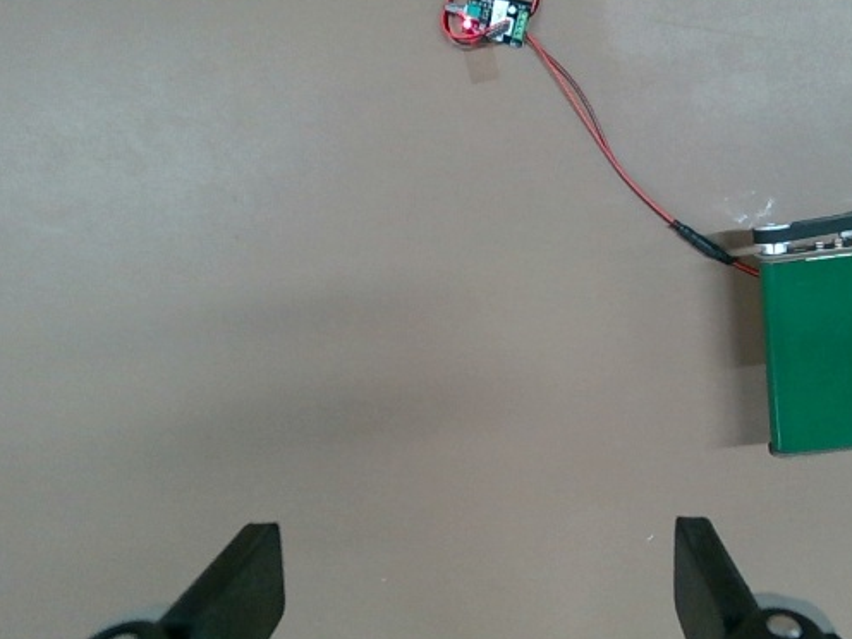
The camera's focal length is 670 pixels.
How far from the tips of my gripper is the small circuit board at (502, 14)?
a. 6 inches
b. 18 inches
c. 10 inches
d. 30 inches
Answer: b
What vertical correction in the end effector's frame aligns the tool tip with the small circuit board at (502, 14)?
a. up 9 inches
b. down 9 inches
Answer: a
